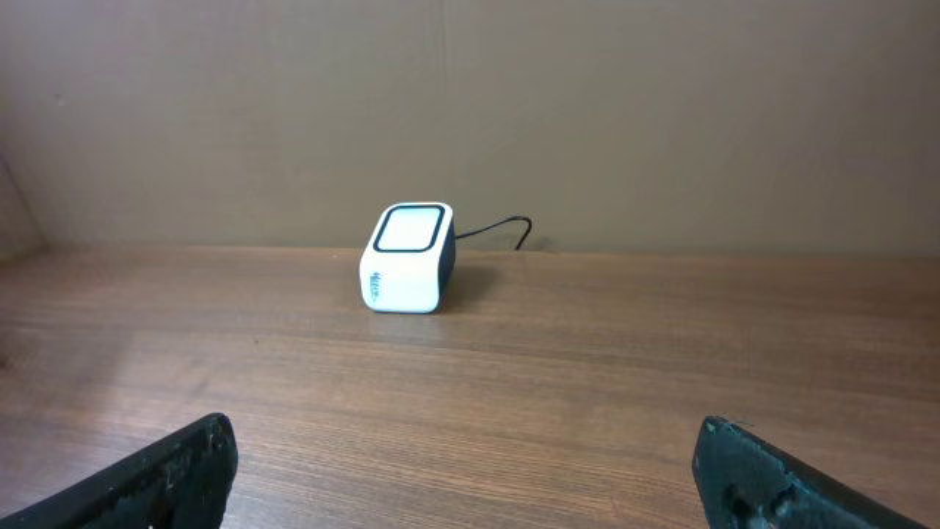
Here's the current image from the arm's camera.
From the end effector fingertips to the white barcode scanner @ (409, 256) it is 0.420m.
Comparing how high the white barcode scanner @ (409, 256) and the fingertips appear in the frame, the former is higher.
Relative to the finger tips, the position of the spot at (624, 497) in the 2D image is lower.
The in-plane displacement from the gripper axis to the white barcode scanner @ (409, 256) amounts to 0.063m to the left and 0.133m down.
